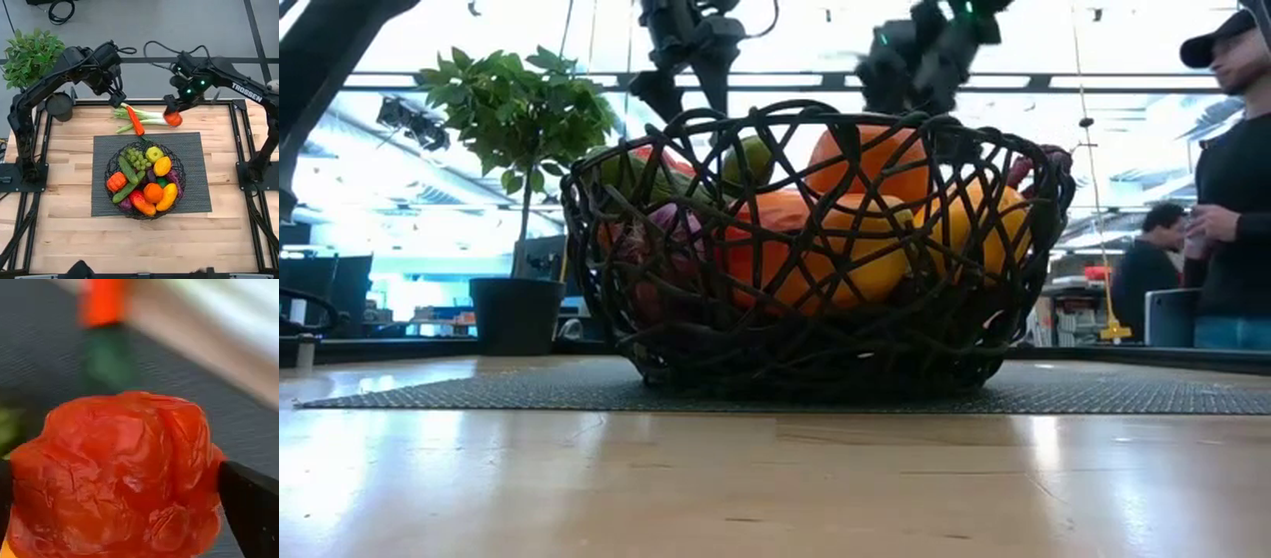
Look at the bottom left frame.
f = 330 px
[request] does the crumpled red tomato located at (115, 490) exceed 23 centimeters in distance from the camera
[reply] no
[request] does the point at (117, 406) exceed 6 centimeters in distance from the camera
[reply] yes
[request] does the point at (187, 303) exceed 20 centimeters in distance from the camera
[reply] yes
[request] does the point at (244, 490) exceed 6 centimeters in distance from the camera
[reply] yes
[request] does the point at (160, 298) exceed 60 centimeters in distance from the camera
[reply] no
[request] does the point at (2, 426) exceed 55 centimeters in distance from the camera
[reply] no
